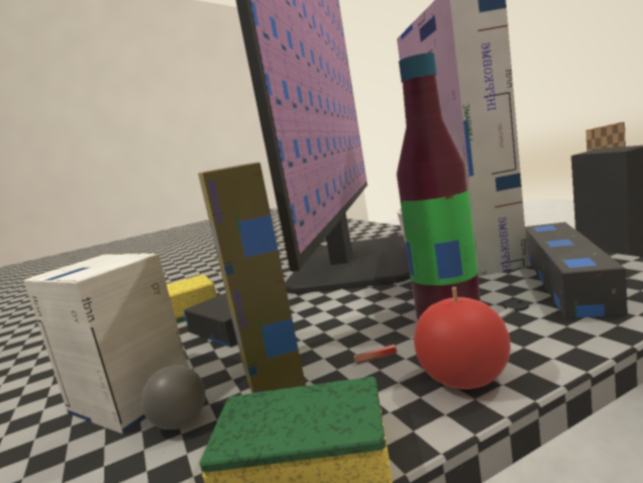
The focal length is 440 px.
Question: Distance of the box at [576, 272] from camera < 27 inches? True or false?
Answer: true

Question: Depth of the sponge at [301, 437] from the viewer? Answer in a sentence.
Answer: It's 9.0 inches away.

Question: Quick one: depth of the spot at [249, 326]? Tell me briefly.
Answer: About 11.5 inches from the camera.

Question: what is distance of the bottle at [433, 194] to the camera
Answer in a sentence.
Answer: That's 14.2 inches.

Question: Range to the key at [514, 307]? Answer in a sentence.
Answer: The key at [514, 307] sits about 15.6 inches away.

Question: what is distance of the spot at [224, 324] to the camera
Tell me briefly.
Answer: About 16.6 inches.

